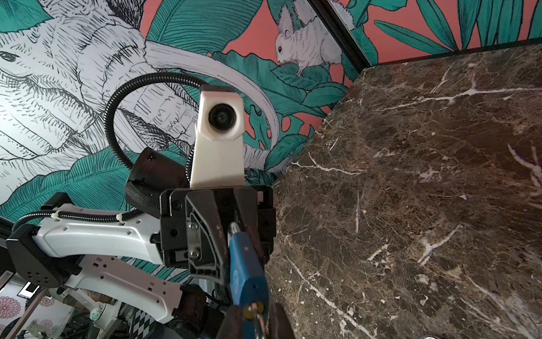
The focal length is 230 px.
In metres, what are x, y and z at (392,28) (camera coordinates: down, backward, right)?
(-0.322, -0.612, 0.295)

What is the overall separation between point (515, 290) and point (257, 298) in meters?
0.306

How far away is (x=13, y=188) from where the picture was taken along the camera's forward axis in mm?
561

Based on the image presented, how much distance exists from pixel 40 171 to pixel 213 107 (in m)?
0.710

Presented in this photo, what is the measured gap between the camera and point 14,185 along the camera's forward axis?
22.11 inches

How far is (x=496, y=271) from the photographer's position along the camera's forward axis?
26.9 centimetres

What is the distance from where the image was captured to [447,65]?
20.02 inches

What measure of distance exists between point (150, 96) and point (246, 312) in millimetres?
658

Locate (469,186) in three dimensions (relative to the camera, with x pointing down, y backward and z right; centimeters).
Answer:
(2.3, -34.1, 27.5)

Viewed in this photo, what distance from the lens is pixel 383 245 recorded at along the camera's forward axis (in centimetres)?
37.4

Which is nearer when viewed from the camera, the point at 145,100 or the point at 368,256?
the point at 368,256

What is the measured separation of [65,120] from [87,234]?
447 millimetres

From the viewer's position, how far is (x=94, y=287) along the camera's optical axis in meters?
0.361

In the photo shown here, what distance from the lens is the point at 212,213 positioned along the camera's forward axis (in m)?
0.154

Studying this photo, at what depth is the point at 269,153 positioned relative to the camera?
2.546 ft

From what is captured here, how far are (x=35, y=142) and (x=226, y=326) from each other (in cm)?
78.2

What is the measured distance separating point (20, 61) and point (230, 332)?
0.781 meters

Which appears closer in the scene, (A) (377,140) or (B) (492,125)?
(B) (492,125)

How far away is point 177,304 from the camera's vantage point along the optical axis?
430mm

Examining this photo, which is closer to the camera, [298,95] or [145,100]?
[145,100]

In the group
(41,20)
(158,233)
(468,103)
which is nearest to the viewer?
(158,233)

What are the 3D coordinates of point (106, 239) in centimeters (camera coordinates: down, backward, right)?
(9.1, -29.2, -22.8)

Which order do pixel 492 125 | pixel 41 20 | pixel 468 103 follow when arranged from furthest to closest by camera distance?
pixel 41 20
pixel 468 103
pixel 492 125
